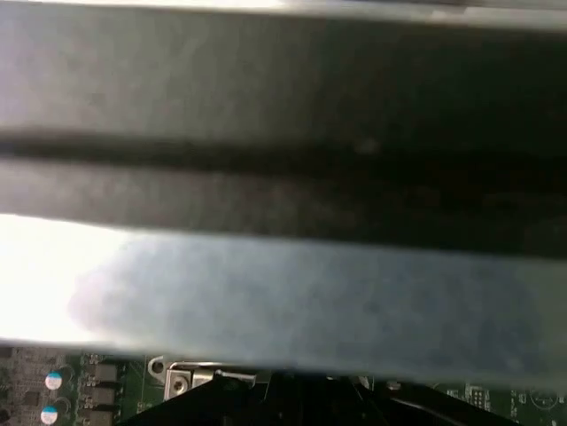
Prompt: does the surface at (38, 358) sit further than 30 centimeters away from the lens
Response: No

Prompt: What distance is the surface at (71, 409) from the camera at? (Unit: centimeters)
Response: Looks like 16.5 centimeters.

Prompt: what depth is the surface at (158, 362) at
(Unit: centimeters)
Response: Somewhere near 16.6 centimeters.

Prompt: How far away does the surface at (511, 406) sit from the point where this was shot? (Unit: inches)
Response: 6.3 inches from the camera.

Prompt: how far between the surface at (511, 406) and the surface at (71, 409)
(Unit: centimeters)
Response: Looks like 20.7 centimeters.

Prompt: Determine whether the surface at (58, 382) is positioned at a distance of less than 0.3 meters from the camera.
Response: Yes

